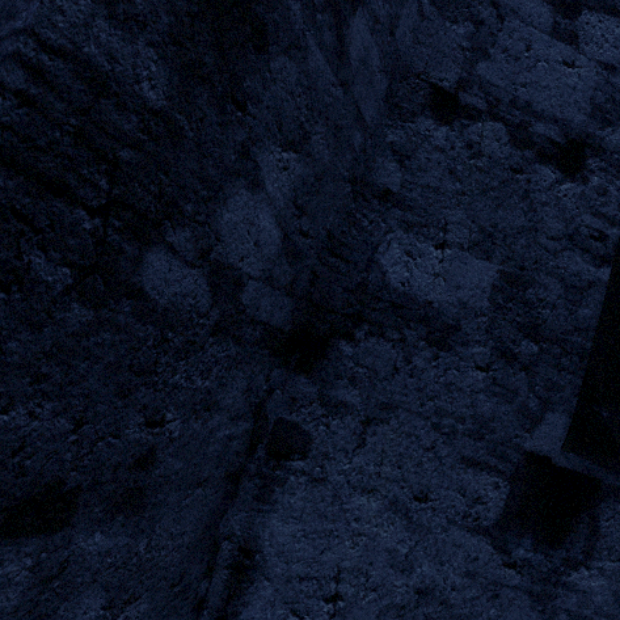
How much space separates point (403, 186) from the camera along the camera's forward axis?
219 cm

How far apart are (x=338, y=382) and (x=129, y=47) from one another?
147 centimetres

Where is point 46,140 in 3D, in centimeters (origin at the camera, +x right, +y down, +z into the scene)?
(-56, -36, 92)

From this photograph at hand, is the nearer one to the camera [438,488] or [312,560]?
[312,560]

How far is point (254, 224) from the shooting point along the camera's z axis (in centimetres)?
156

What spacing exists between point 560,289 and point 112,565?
2394mm

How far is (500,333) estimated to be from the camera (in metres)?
2.18

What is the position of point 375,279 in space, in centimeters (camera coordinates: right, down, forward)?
(32, -14, 210)

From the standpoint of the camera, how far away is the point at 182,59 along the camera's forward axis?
1184 mm

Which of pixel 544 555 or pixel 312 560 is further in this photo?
pixel 544 555

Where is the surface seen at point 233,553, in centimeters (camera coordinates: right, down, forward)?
(-34, 110, 180)

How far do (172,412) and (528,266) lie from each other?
1.93 m

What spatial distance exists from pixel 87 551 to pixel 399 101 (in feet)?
7.72

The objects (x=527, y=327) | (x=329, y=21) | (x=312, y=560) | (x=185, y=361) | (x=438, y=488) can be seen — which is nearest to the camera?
(x=185, y=361)

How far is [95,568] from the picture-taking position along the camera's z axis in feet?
3.96

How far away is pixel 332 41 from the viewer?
175 cm

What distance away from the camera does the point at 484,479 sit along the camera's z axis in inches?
81.1

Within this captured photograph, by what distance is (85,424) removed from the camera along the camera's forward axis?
1.09m

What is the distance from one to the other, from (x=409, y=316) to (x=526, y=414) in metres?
0.80

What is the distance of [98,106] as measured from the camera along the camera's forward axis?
39.5 inches

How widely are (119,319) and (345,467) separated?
4.21ft

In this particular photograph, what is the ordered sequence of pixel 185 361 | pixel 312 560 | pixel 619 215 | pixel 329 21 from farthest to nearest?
pixel 619 215 > pixel 312 560 > pixel 329 21 > pixel 185 361
